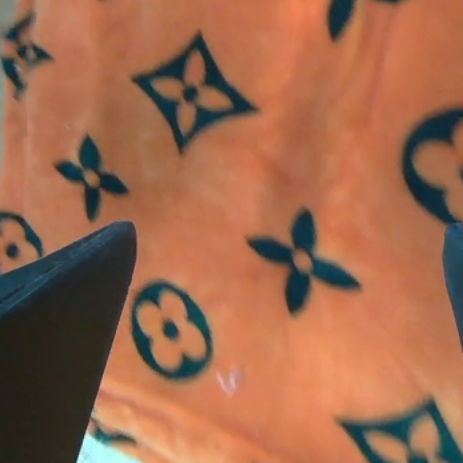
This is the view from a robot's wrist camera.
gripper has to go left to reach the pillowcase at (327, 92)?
No.
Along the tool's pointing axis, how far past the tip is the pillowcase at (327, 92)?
104 millimetres.
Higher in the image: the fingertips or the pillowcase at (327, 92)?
The pillowcase at (327, 92).
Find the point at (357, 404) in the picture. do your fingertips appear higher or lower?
Higher.
